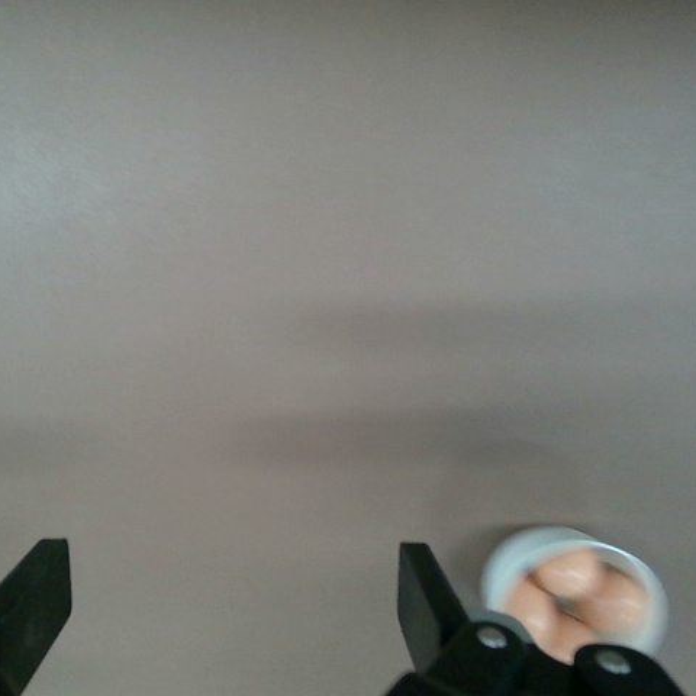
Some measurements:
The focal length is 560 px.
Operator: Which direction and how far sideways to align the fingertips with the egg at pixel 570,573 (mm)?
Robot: right: 216 millimeters
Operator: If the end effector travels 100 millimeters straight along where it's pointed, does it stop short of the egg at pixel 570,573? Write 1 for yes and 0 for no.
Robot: 1
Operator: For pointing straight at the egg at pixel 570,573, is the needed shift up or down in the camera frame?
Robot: down
